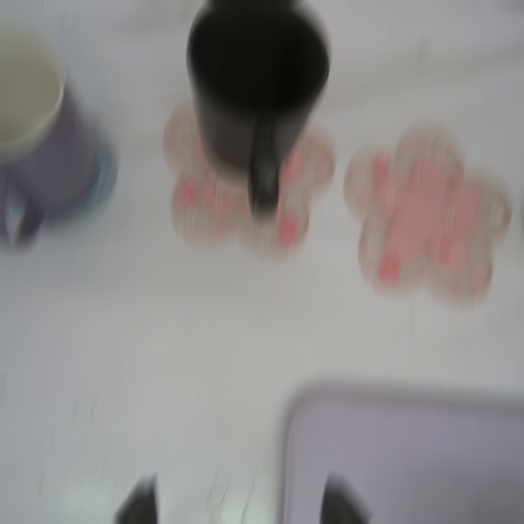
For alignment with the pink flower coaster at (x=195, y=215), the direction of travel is left.
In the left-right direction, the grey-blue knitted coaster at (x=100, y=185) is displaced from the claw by 11.8 centimetres to the left.
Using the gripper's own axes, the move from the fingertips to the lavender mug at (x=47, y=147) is 11.8 centimetres to the left, 7.2 centimetres up and 17.2 centimetres forward.
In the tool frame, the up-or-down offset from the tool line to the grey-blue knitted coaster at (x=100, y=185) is 3.9 centimetres up.
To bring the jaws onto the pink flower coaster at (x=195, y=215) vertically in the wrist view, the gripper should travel 1.7 centimetres up.
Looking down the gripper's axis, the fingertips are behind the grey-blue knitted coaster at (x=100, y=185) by 24.4 centimetres.
